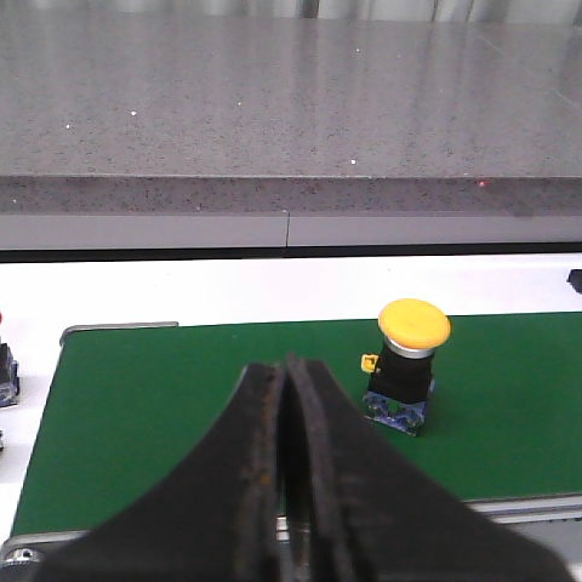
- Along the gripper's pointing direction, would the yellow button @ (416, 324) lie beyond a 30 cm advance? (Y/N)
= N
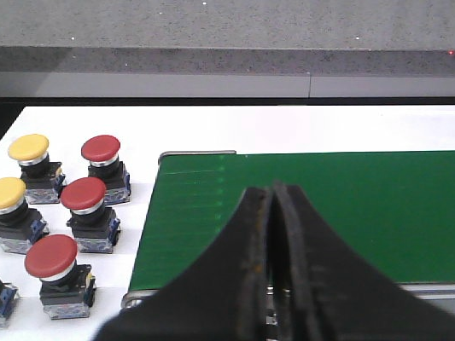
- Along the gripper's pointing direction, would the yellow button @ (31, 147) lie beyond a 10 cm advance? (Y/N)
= Y
